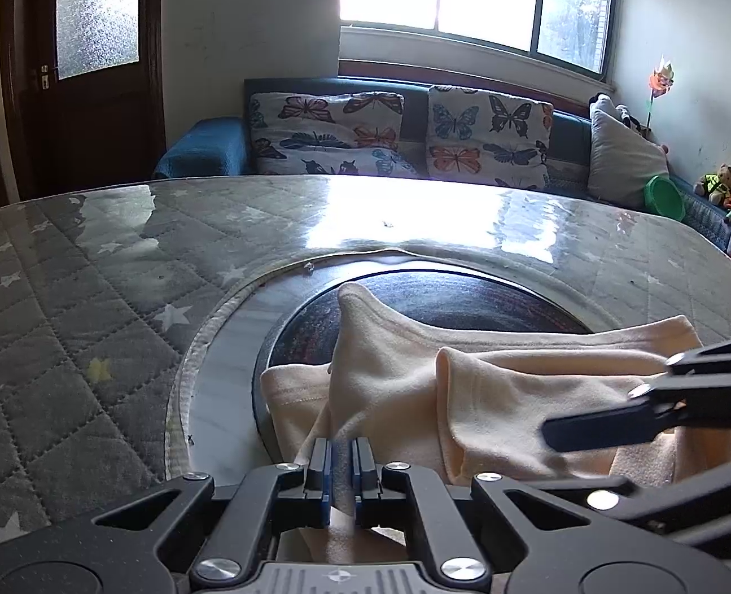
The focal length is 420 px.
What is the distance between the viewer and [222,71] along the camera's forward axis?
1544 millimetres

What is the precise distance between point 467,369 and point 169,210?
1.089 ft

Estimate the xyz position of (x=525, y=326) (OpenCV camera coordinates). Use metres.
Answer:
(0.109, 0.018, 0.270)

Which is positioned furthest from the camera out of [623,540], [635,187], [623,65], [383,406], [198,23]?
[623,65]

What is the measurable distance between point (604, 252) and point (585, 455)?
12.79 inches

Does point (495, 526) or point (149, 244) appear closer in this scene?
point (495, 526)

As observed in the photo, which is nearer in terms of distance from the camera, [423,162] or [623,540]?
[623,540]

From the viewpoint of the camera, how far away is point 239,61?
153.8 centimetres

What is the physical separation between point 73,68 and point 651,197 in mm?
3017

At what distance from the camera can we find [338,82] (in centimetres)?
159.6

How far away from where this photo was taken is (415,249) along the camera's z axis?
0.340m

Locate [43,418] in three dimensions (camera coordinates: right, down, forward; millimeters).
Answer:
(-159, 55, 155)

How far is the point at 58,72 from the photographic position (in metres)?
1.526

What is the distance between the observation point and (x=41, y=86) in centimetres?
148.3

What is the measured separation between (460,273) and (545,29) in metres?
3.013

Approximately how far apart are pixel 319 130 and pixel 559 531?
1.608 meters

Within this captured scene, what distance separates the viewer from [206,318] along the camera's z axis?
9.28 inches

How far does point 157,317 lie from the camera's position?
233mm

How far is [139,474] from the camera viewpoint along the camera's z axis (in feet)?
0.469

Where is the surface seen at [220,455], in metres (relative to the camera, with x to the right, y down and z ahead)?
(-0.061, 0.065, 0.158)

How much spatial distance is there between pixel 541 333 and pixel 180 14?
1.885 meters

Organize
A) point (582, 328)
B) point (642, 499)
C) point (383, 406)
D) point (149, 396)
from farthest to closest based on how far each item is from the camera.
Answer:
point (582, 328)
point (149, 396)
point (383, 406)
point (642, 499)

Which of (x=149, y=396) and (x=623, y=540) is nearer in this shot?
(x=623, y=540)
